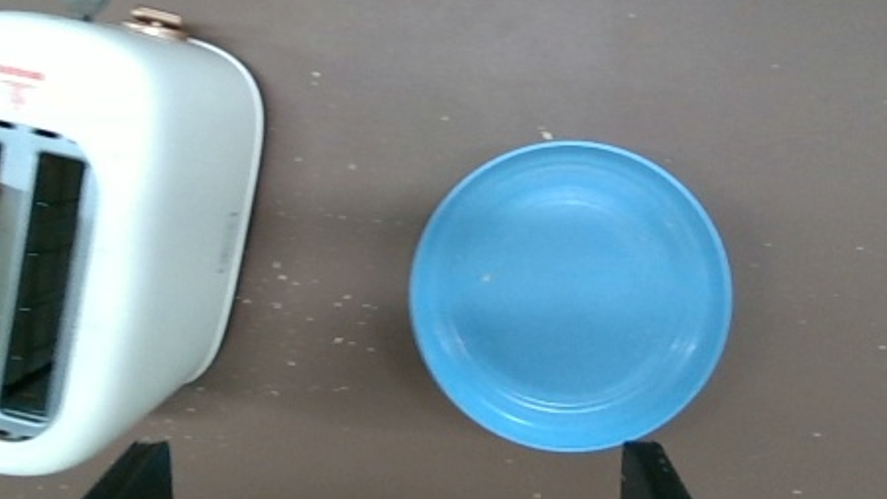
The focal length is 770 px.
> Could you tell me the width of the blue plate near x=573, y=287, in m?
0.198 m
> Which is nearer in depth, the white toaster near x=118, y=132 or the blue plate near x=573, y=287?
the white toaster
